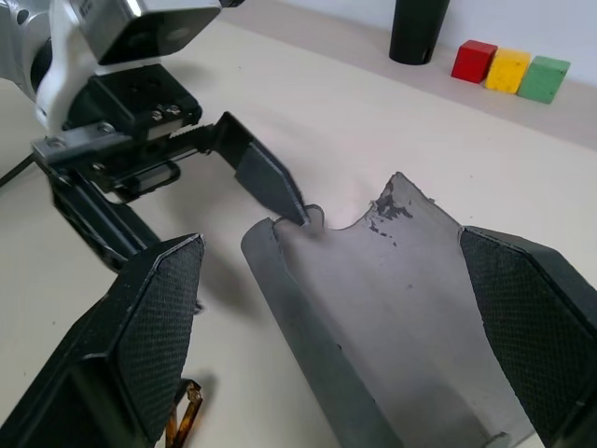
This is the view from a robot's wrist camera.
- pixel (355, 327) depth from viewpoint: 20.0 cm
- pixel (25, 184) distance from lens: 27.7 cm
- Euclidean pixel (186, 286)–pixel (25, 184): 26.4 cm
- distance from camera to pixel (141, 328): 6.5 cm
